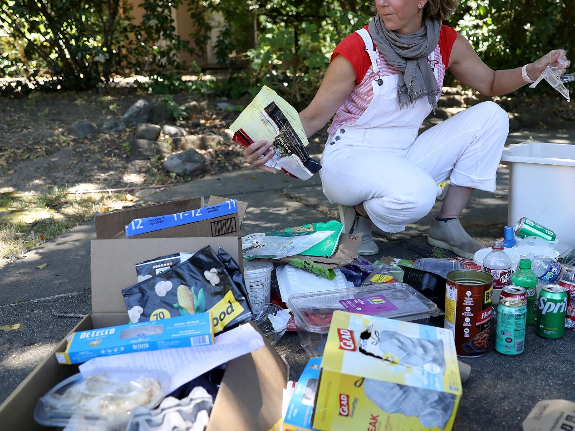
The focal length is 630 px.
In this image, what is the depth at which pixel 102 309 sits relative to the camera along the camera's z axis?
2.21 m

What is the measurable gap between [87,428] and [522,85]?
2585 millimetres

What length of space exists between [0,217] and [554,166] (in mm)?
3372

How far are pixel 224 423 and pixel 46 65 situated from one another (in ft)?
21.7

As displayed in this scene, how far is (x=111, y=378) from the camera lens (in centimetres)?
180

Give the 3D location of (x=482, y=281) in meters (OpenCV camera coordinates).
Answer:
(0.67, 0.23, 2.11)

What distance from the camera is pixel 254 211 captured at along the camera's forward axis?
4127mm

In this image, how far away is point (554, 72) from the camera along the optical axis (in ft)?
9.71

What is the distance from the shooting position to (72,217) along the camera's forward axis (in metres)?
4.19

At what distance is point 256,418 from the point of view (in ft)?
5.50

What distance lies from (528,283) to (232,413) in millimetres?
1266

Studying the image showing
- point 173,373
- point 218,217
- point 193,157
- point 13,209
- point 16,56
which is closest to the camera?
point 173,373

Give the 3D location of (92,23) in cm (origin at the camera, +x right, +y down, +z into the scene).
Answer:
(-211, -209, 704)

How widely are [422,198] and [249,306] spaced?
1.09 m

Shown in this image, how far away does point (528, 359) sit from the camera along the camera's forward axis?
212cm

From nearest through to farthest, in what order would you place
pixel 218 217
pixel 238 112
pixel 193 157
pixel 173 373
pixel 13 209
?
pixel 173 373 < pixel 218 217 < pixel 13 209 < pixel 193 157 < pixel 238 112

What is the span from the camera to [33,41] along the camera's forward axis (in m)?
7.11

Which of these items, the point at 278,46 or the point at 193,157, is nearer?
the point at 193,157

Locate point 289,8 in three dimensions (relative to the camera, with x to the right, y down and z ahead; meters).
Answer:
(0.03, -2.69, 8.18)

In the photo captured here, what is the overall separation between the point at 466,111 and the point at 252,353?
6.14ft

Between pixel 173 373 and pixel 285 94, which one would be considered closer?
pixel 173 373

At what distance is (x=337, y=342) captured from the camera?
171 centimetres

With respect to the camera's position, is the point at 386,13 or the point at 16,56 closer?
the point at 386,13
